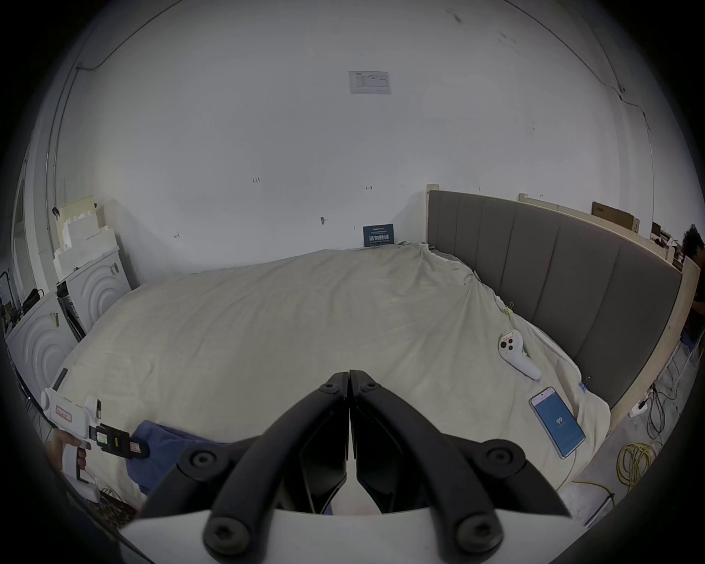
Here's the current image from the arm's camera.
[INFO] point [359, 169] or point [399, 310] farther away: point [359, 169]
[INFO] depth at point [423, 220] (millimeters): 1170
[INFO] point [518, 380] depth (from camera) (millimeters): 306
